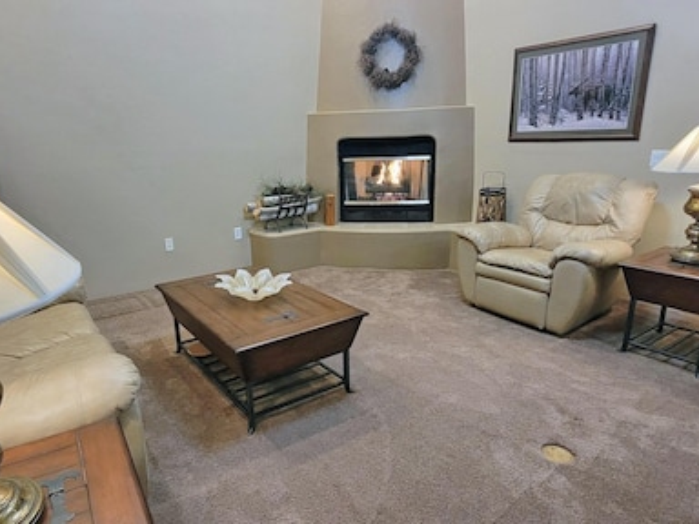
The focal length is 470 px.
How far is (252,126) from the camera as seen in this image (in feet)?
14.1

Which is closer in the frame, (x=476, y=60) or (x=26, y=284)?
(x=26, y=284)

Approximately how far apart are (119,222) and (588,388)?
136 inches

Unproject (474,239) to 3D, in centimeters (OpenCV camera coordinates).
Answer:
(86, -16, 342)

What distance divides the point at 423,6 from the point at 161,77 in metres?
2.40

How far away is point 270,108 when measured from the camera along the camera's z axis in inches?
172

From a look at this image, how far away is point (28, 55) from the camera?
10.1 ft

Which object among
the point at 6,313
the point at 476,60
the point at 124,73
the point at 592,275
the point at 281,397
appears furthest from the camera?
the point at 476,60

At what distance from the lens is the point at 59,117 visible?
3.29 meters

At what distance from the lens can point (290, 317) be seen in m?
2.18

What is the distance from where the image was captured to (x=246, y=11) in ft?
13.2

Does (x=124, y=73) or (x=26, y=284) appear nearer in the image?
(x=26, y=284)

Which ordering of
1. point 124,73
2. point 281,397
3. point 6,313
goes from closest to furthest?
1. point 6,313
2. point 281,397
3. point 124,73

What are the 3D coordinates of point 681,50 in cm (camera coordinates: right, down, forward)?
(213, -137, 328)

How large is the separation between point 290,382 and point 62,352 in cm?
111

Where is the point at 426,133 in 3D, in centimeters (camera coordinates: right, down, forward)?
(71, -121, 454)

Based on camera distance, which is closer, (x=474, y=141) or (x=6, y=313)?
(x=6, y=313)

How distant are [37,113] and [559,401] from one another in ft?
12.4

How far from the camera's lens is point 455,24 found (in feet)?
14.3

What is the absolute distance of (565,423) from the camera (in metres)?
2.21

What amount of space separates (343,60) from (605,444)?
3.81 metres

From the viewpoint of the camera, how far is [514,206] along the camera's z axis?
172 inches

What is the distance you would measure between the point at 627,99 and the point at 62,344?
388 centimetres
